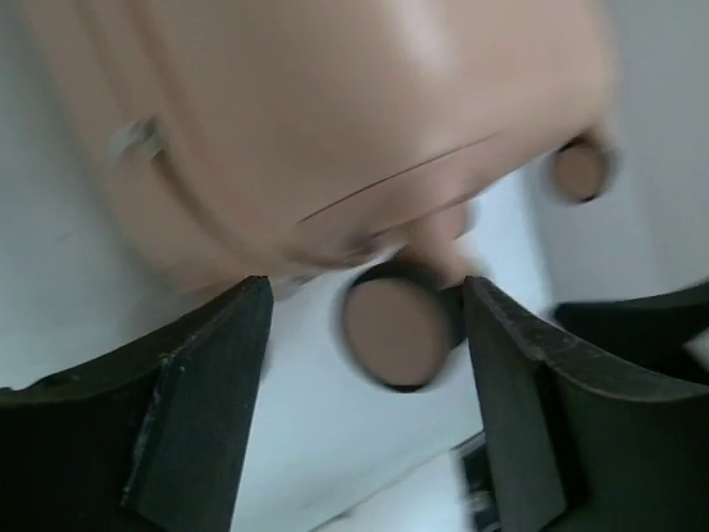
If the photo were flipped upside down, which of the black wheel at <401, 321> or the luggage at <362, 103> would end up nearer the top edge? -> The black wheel.
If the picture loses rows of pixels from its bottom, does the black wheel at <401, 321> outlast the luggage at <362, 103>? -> No.
